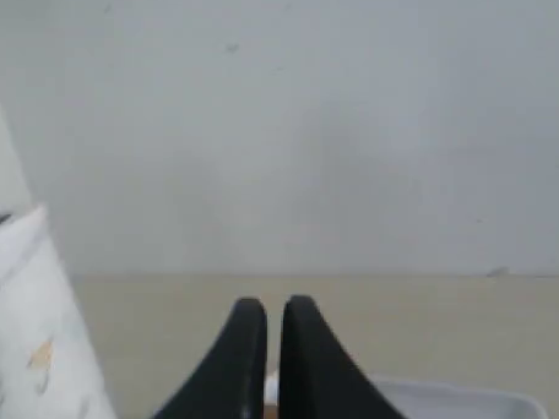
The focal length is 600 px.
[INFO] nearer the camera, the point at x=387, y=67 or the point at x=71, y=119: the point at x=387, y=67
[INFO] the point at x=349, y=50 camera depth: 27.4 in
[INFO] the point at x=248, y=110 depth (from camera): 31.6 in
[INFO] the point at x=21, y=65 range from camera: 39.5 in
